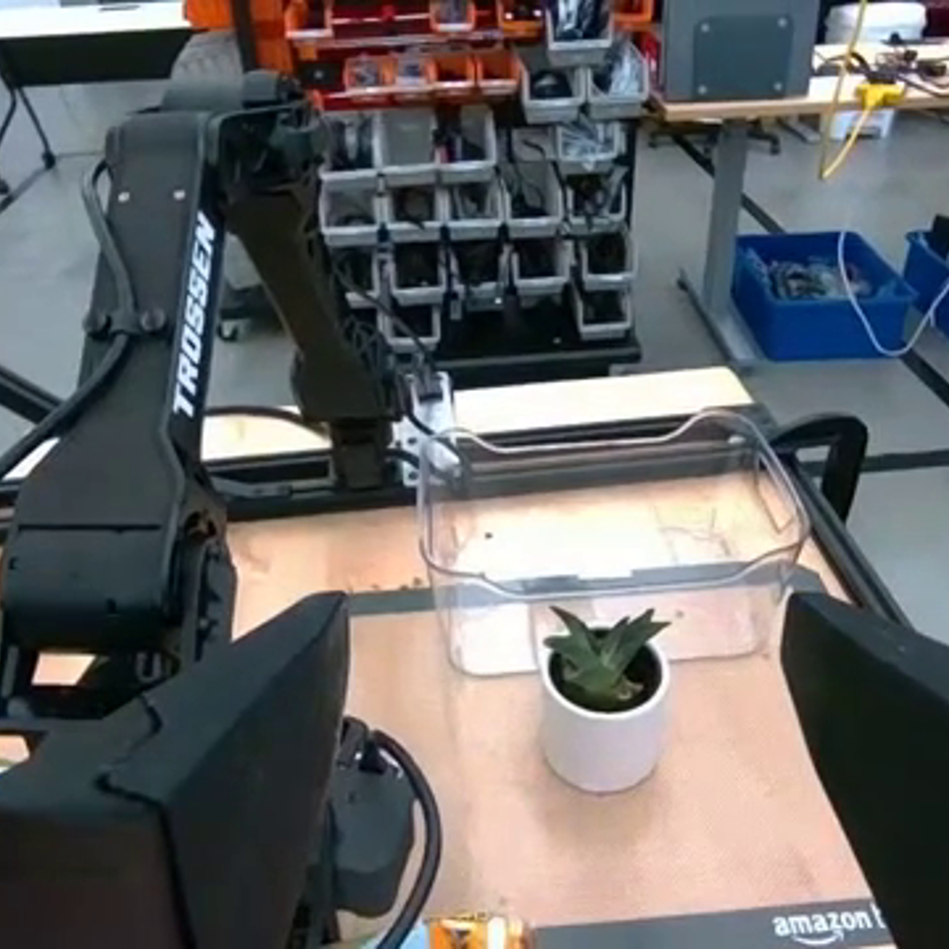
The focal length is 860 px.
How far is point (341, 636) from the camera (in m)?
0.100
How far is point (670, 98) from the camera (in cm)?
213.1
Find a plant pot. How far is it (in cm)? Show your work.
Location: (602, 747)
Edges: (544, 718), (668, 718)
Size in pixels = 668 - 544 = 124 px
Actual size: about 7.2 cm
Depth = focal length * actual size / size in pixels = 860 * 7.2 / 124 = 49.9 cm
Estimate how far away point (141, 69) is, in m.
4.223
